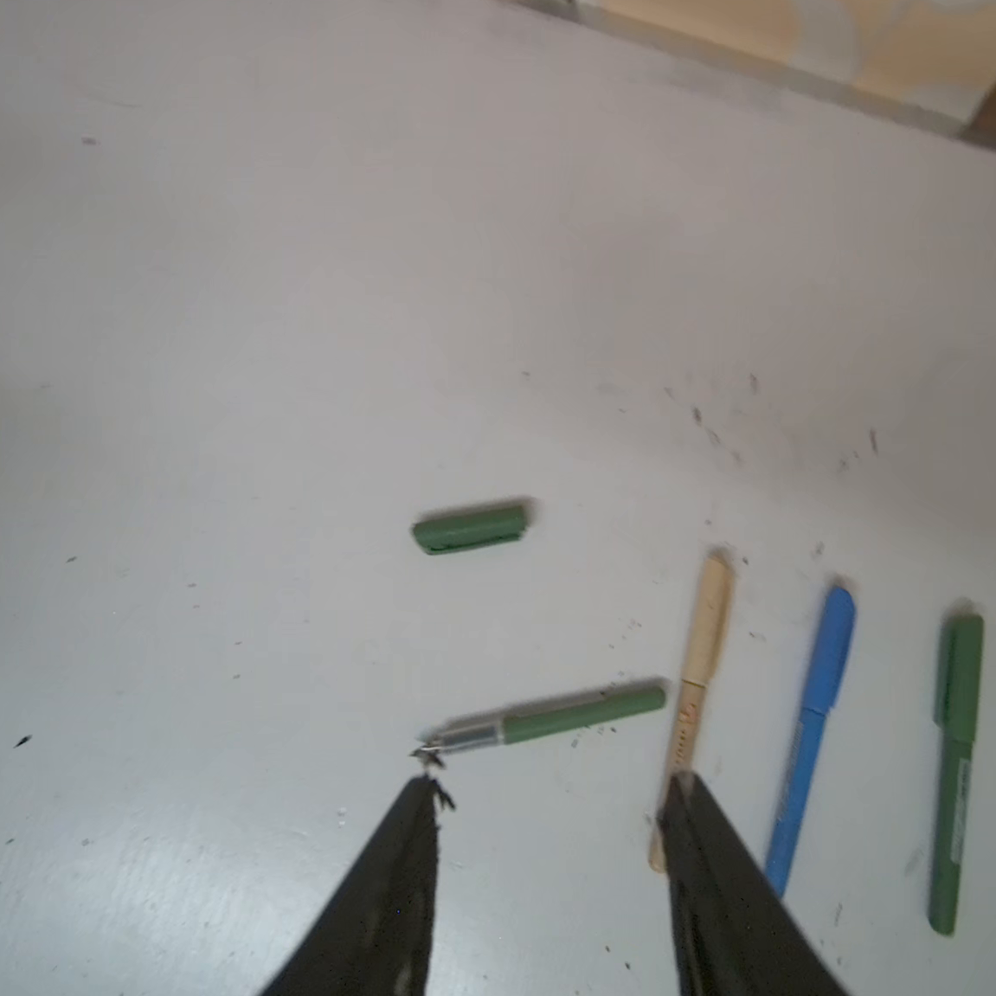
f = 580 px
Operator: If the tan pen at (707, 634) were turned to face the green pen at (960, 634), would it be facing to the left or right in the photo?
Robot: right
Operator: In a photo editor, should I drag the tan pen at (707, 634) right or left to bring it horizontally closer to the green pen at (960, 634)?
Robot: right
